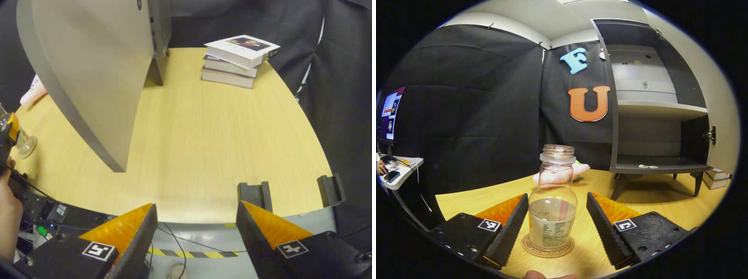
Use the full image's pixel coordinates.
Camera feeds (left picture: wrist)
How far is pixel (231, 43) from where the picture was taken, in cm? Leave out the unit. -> 43.0
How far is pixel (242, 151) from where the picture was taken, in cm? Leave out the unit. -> 32.1
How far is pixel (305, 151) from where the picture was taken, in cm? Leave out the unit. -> 30.5
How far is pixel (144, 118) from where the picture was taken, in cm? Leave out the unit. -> 39.2
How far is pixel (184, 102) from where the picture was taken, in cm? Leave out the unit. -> 41.9
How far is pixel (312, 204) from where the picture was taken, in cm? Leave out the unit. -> 23.1
